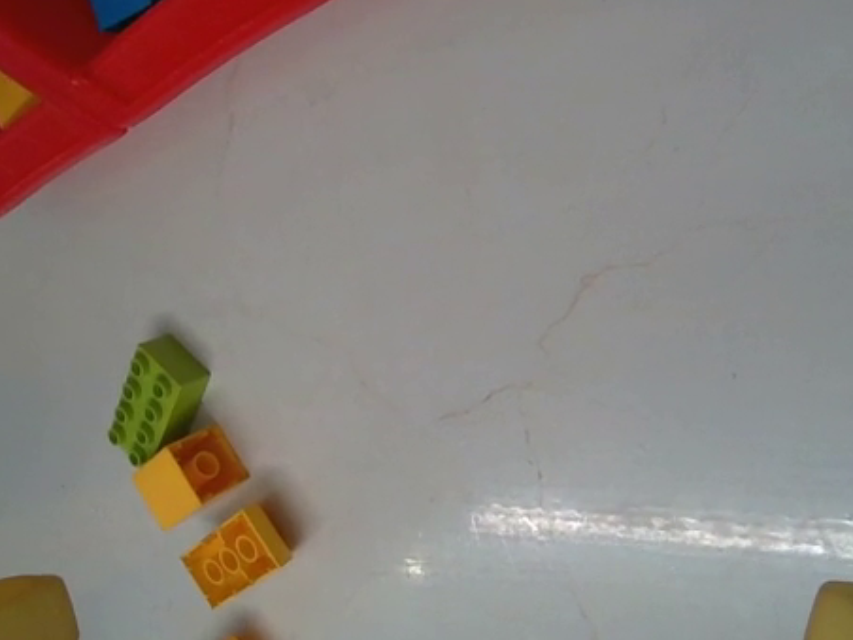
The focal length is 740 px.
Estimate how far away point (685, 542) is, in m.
0.25
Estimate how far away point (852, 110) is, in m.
0.19
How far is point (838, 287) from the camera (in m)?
0.21
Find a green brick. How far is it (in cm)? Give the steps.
Position in the image: (167, 378)
Edge pixels: (135, 465), (180, 343)
Apparent size = √((180 − 135)² + (465 − 343)²) = 130 px
Real size ≈ 6.5 cm
Depth = focal length × real size ÷ apparent size = 740 × 6.5 ÷ 130 = 37.0 cm
